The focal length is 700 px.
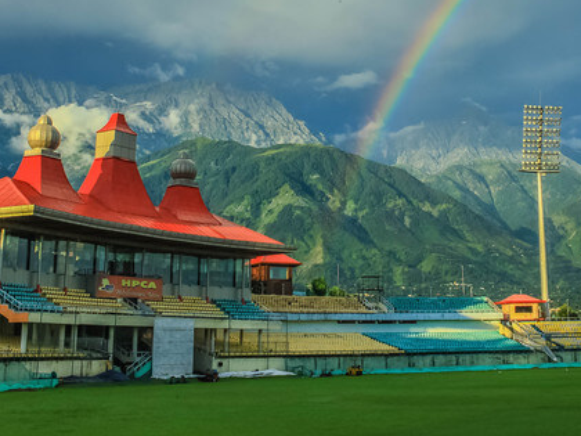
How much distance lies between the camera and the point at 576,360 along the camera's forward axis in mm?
64946

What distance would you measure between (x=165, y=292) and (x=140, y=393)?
79.8 ft

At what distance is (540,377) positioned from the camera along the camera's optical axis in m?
46.1

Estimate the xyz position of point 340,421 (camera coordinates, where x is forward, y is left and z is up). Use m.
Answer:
(22.62, -1.60, -6.49)

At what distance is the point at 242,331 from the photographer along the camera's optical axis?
61386 mm

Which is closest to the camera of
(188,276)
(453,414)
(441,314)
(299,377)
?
(453,414)

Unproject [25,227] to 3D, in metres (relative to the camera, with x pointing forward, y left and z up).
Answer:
(47.69, 18.25, -0.67)

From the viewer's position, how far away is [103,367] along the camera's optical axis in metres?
44.0

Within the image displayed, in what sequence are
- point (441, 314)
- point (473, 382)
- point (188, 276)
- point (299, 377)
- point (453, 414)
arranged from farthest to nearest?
point (441, 314) → point (188, 276) → point (299, 377) → point (473, 382) → point (453, 414)

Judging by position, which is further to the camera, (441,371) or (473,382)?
(441,371)

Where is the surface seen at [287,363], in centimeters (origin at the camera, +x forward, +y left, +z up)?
(5332, 28, -1098)

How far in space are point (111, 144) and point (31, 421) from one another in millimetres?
39128

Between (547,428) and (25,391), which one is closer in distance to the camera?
(547,428)

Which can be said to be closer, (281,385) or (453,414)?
(453,414)

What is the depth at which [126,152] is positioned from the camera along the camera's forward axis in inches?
2360

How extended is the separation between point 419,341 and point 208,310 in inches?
817

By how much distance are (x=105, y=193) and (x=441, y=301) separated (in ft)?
128

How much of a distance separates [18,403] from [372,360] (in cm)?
3373

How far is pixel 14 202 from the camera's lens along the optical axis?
149ft

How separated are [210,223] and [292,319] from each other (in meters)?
11.9

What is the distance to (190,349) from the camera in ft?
157

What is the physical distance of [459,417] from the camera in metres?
22.9

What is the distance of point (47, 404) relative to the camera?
28.0 metres
